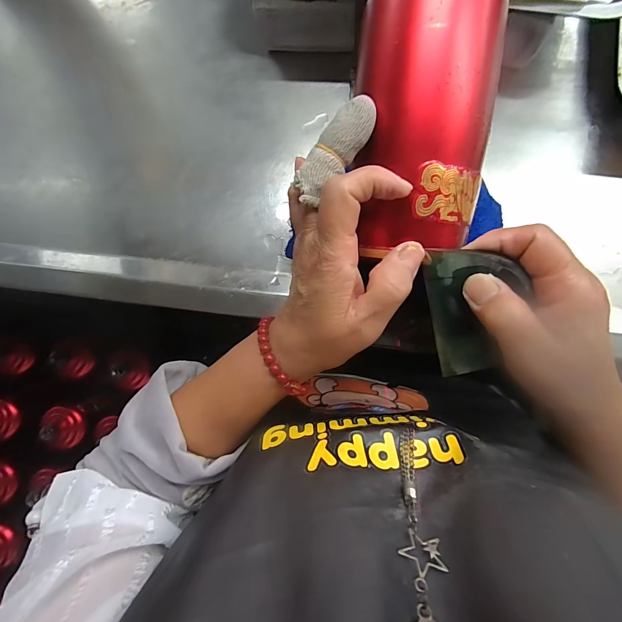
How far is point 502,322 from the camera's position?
0.183 meters

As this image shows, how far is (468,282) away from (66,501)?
304mm

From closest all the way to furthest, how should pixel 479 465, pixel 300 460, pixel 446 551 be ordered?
1. pixel 446 551
2. pixel 479 465
3. pixel 300 460

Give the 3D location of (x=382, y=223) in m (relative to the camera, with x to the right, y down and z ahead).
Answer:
(0.044, -0.055, 0.215)

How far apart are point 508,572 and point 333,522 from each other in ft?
0.242

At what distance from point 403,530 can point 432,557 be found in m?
0.016

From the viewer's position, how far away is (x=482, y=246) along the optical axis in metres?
0.196

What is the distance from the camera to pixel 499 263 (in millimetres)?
191

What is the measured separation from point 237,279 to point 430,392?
21.3cm

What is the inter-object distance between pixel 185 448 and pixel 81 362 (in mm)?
437

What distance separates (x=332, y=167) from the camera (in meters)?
0.192

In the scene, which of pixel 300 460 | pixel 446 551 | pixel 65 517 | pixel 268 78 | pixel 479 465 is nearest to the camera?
pixel 446 551

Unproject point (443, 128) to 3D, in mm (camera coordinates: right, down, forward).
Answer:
(77, -107, 203)

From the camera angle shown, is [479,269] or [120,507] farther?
[120,507]

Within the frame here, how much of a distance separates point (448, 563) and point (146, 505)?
19.8 centimetres

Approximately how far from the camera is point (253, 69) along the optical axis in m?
0.339

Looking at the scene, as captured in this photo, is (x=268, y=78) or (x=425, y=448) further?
(x=268, y=78)

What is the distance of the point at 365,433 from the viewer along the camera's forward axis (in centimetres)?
21.9

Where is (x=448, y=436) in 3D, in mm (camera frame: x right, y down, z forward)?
(84, 77, 212)

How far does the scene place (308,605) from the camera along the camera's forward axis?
0.457ft

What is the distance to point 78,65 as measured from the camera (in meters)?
0.470

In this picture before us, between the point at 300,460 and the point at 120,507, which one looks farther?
the point at 120,507

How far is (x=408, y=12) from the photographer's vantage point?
19.6cm
